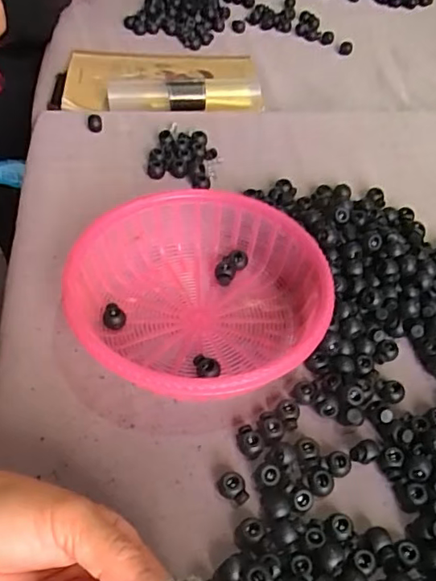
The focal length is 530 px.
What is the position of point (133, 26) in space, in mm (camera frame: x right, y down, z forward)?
(-104, -326, 730)

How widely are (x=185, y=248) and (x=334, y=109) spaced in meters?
0.274

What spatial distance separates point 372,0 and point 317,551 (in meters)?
0.807

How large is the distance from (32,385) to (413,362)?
26.2 centimetres

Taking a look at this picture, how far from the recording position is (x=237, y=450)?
1.046 ft

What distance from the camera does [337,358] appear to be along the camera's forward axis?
1.168ft

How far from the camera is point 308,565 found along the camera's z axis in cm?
26.5

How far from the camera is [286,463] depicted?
0.304 m

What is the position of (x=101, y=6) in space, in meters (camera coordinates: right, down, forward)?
(-0.155, -0.375, 0.787)

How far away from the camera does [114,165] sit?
1.656ft

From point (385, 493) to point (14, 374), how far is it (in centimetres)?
25.0

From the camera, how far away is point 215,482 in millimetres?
305

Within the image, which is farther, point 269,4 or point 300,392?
point 269,4

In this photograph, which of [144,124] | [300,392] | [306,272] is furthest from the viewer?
[144,124]

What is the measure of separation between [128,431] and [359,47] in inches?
24.32

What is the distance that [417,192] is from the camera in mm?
494

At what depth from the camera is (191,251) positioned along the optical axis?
1.388 ft

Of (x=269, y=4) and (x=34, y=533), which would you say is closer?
(x=34, y=533)

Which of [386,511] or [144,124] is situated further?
[144,124]

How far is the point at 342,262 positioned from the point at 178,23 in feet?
1.553

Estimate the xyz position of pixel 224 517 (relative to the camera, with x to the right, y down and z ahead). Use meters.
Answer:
(0.003, 0.131, 0.291)

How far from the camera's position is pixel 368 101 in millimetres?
611

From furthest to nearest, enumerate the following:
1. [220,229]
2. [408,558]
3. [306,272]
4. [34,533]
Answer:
[220,229]
[306,272]
[408,558]
[34,533]
